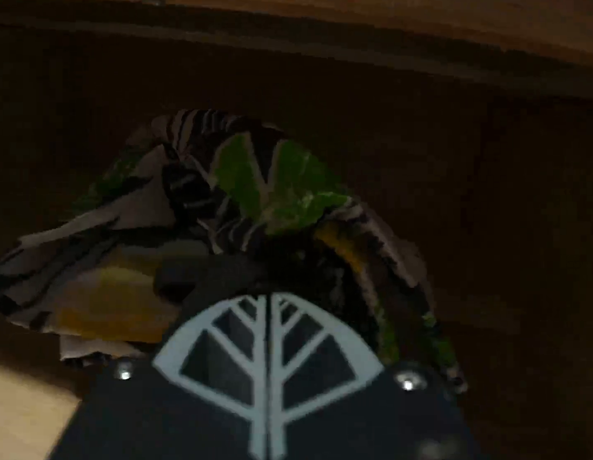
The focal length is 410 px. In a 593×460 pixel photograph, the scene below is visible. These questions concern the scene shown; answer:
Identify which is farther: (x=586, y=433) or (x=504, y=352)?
(x=504, y=352)

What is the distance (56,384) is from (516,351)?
0.753 feet

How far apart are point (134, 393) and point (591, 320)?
7.56 inches

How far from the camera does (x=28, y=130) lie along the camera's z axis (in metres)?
0.29

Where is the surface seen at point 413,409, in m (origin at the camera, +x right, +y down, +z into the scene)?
(0.020, 0.031, 0.070)

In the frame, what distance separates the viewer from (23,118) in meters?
0.28

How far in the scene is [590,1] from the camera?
0.07 m

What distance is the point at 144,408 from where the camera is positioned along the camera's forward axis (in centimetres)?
6.9

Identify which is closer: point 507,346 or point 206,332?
point 206,332

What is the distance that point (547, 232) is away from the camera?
0.727ft

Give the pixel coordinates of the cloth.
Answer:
(283,200)

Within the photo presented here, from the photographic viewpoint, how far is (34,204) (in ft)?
0.92

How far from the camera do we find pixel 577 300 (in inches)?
7.36

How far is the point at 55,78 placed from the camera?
0.30 metres

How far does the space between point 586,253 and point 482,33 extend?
15.2 cm

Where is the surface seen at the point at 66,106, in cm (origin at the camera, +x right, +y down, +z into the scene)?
(-20.5, -10.7, 32.8)

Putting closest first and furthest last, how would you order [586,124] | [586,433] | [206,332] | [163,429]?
[163,429] → [206,332] → [586,433] → [586,124]
